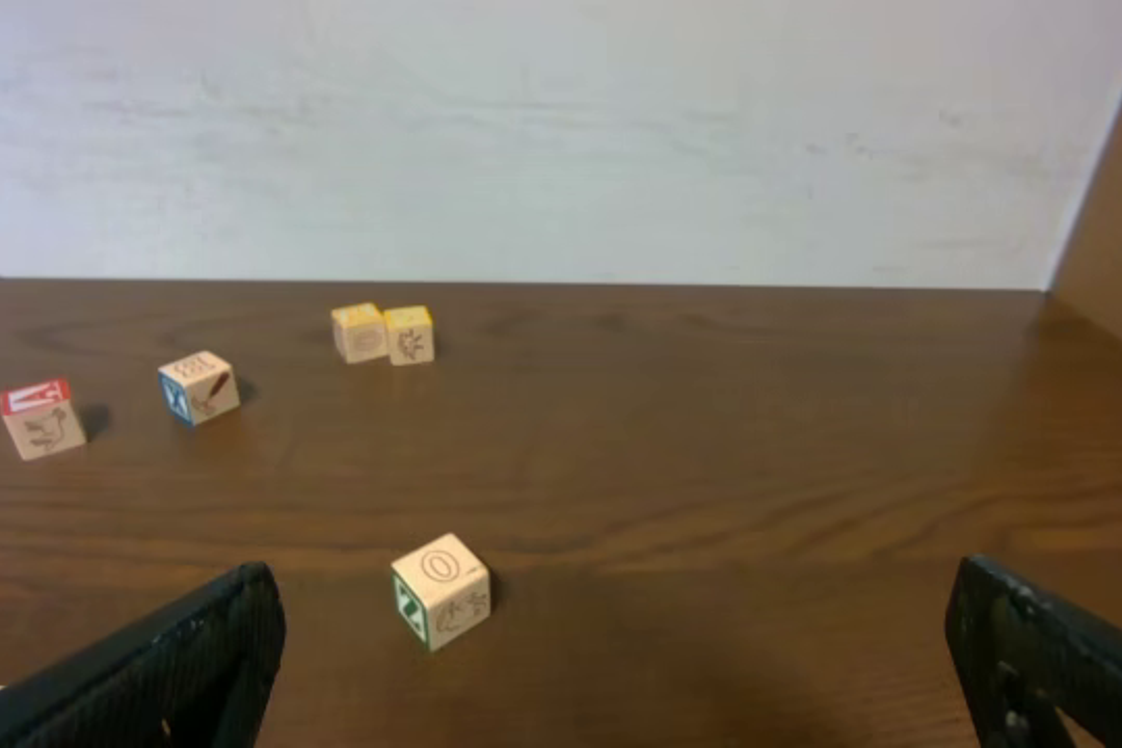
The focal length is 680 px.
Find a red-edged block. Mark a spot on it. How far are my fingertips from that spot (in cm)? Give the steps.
Where the fingertips would meet: at (599, 618), depth ≈ 9.5 cm
Red-edged block: at (40, 418), depth ≈ 36.0 cm
Ahead = object depth − fingertip depth = 36.0 − 9.5 = 26.5 cm
Right of the fingertips ≈ -30.2 cm
Down from the fingertips ≈ -0.9 cm
Distance = √(ahead² + right² + down²) = √(26.5² + (-30.2)² + (-0.9)²) = 40.2 cm
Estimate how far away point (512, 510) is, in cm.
35.8
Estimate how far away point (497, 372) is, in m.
0.476
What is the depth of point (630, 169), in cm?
56.5
